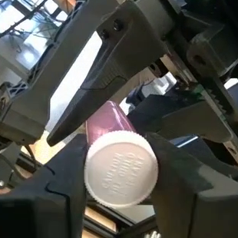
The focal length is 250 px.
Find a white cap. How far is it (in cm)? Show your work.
Pixel: (120, 169)
Opposite edges: (121, 130), (121, 207)
Span in pixels = 207 − 130 = 77 px
True span ≈ 2.7 cm
Distance from the camera = focal length × true span ÷ span in pixels = 250 × 2.7 ÷ 77 = 8.8 cm
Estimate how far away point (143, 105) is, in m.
0.159
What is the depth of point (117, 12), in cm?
12.2
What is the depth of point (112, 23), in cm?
12.7
